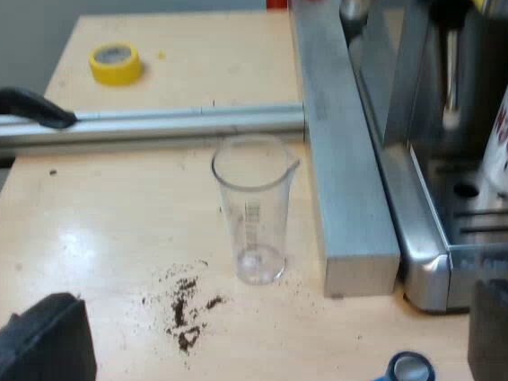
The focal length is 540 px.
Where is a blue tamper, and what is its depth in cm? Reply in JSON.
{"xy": [407, 378], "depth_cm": 29.3}
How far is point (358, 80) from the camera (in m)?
0.519
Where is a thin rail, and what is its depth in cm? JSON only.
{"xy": [170, 123], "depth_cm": 53.1}
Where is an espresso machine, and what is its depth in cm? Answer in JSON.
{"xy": [425, 246], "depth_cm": 37.3}
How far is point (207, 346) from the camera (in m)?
0.388
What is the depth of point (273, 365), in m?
0.376
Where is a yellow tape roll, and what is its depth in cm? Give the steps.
Location: (115, 63)
Edge pixels: (91, 68), (141, 61)
Apparent size = √((141 − 91)² + (68 − 61)²) = 50 px
True size ≈ 5.6 cm
Depth = focal length × true size ÷ apparent size = 540 × 5.6 ÷ 50 = 60.5 cm
